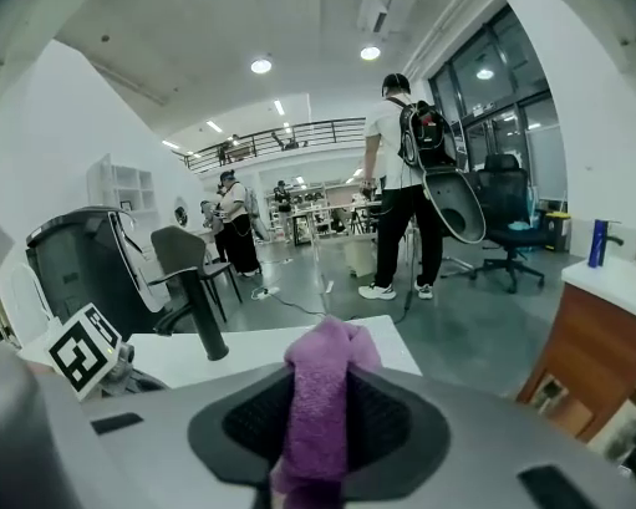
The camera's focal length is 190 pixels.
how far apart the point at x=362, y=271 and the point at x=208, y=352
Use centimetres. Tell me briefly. Roughly 161.7 centimeters in a straight line.
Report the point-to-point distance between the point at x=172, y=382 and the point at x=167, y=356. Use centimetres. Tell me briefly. Just about 9.1 centimeters.
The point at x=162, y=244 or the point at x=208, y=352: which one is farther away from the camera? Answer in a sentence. The farther one is the point at x=162, y=244.
